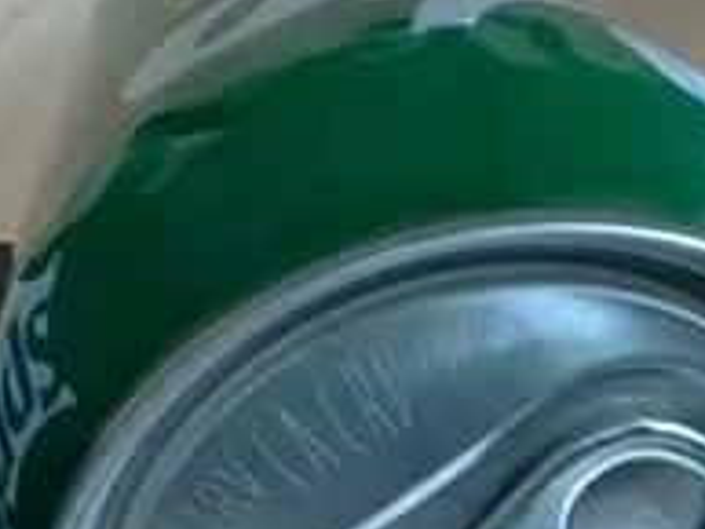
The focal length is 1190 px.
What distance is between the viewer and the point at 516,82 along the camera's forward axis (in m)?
0.071

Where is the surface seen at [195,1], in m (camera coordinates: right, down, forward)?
(-0.014, -0.023, 0.100)

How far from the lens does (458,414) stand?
0.215 feet

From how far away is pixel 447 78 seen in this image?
0.070 meters

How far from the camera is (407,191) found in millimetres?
64

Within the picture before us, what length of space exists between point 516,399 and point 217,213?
1.9 centimetres

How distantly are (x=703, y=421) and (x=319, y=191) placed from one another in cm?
2.5

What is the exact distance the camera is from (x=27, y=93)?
19.9 cm

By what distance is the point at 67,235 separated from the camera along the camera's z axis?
7.2cm

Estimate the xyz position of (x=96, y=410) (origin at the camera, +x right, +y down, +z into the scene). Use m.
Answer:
(-0.014, 0.008, 0.065)

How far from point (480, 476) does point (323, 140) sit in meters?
0.020

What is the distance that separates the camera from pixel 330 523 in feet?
0.218

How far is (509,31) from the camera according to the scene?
7.5 centimetres

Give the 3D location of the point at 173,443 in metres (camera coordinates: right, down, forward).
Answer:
(-0.009, 0.009, 0.063)

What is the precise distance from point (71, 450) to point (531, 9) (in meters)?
0.041

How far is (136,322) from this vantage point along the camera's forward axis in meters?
0.065
